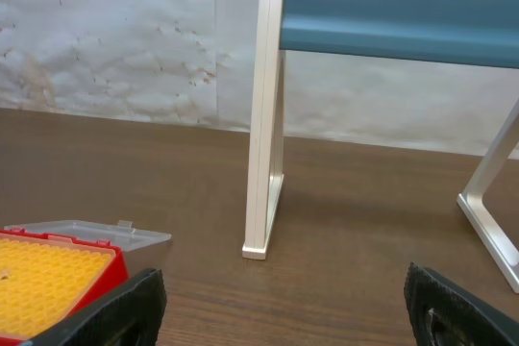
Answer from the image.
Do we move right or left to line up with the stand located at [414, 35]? right
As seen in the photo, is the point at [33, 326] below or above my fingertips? below
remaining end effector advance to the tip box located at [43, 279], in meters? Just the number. 0.093
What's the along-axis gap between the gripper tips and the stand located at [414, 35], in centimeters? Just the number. 22.9
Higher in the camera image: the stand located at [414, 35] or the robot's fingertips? the stand located at [414, 35]
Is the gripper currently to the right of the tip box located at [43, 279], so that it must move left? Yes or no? yes
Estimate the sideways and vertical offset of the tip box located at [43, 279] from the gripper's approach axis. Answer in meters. left: 0.184 and down: 0.107
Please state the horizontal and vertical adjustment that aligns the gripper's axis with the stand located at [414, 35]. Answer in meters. right: 0.108 and up: 0.051
